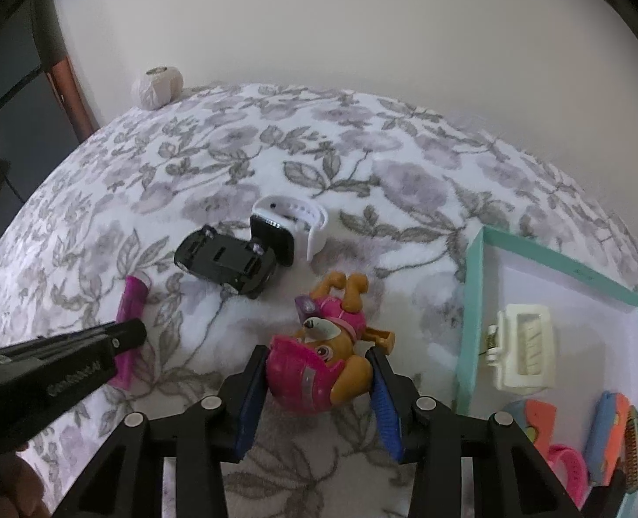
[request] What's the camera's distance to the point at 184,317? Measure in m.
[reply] 0.161 metres
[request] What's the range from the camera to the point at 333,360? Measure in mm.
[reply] 101 millimetres
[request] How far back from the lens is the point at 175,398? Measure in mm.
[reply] 130 millimetres
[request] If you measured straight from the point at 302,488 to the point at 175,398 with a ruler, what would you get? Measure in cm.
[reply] 9.1 centimetres
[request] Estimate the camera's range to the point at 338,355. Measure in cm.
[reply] 10.2 centimetres
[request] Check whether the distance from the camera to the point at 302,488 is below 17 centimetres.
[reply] yes
